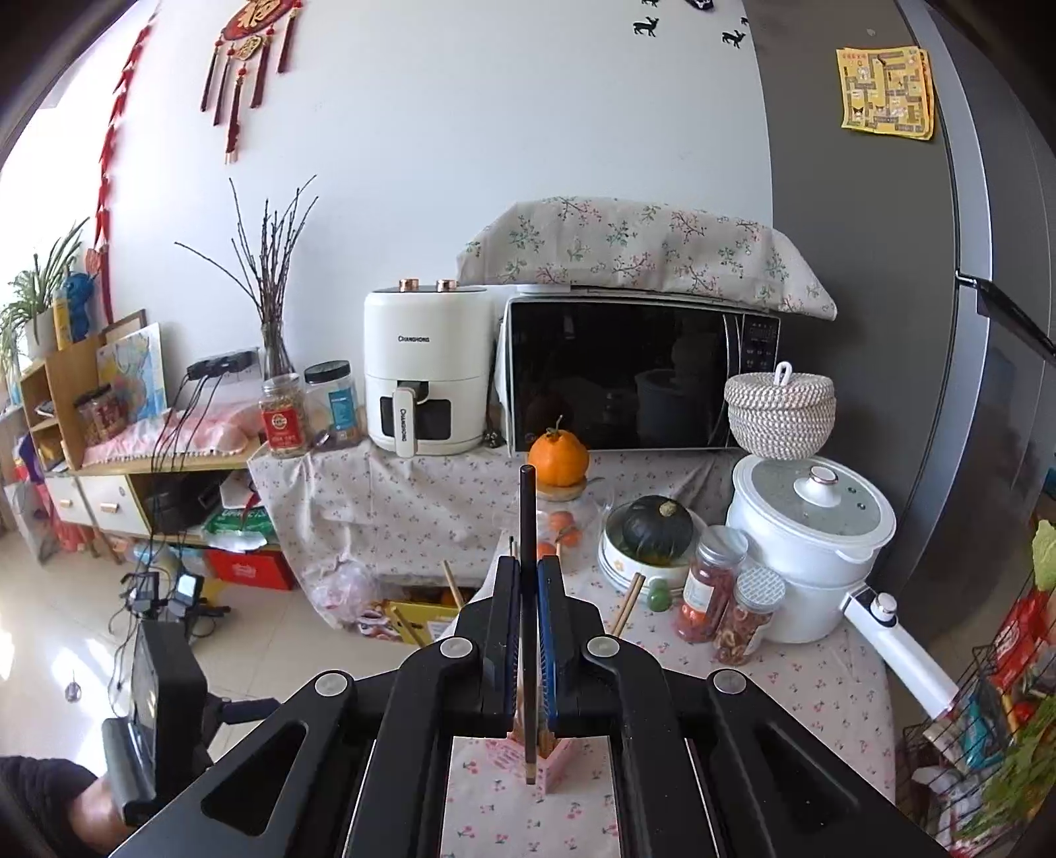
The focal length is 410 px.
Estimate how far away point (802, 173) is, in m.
0.547
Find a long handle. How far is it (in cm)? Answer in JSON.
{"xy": [404, 395], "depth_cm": 59.5}
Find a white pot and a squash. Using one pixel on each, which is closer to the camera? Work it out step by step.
White pot: at (816, 523), depth ≈ 36.4 cm
Squash: at (658, 525), depth ≈ 50.3 cm
Comparison: 36.4 < 50.3
Closer to the camera: white pot
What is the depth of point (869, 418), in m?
0.526
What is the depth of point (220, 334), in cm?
81.8
